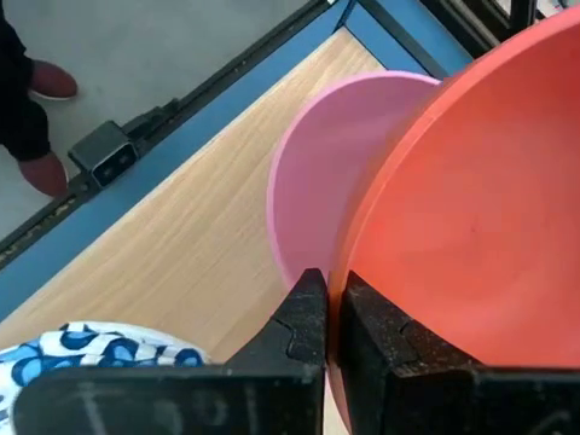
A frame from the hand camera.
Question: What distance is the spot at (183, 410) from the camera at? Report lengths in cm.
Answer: The camera is 3.4cm from the spot at (183, 410).

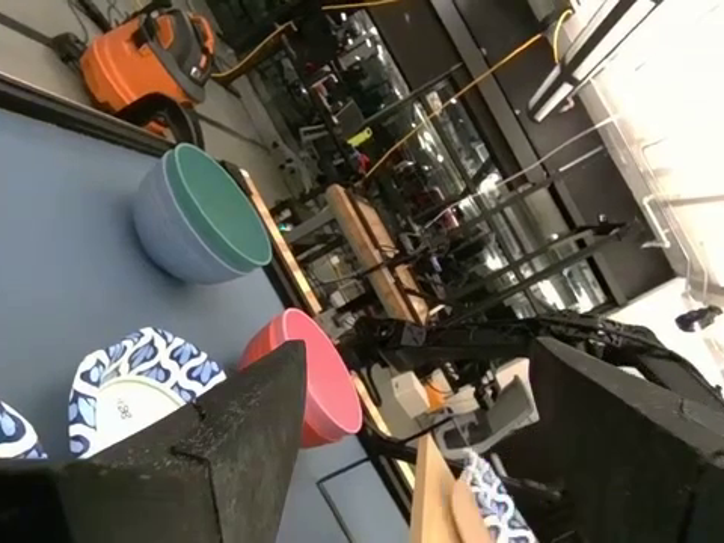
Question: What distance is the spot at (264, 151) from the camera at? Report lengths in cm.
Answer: The camera is 523.3cm from the spot at (264, 151).

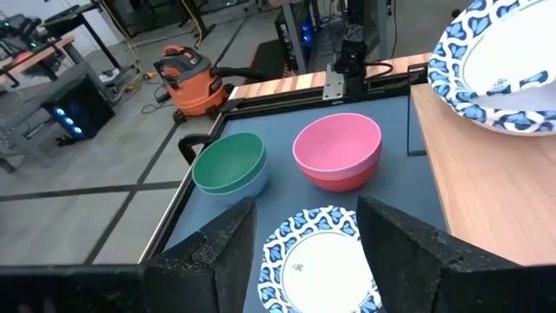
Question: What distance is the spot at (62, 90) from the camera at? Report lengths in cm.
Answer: The camera is 313.7cm from the spot at (62, 90).

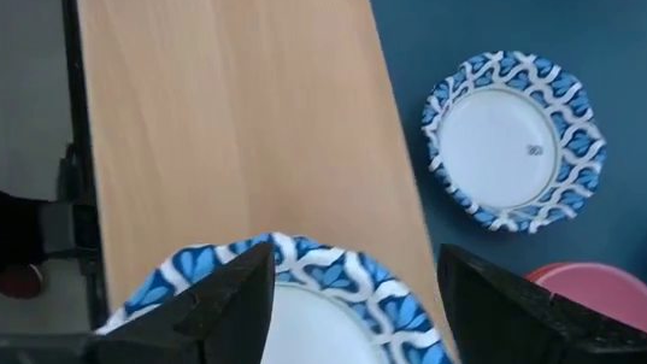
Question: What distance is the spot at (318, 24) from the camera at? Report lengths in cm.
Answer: The camera is 27.2cm from the spot at (318, 24).

